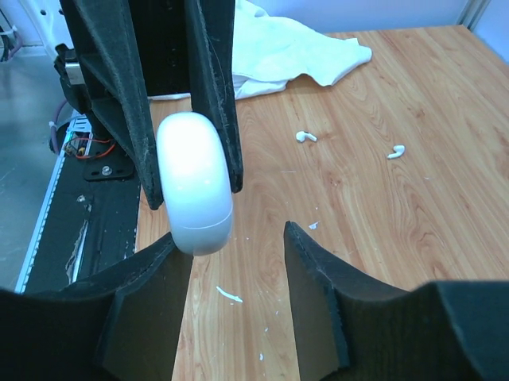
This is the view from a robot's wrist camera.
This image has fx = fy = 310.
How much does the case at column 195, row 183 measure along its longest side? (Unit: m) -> 0.046 m
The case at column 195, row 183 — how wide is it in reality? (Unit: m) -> 0.019 m
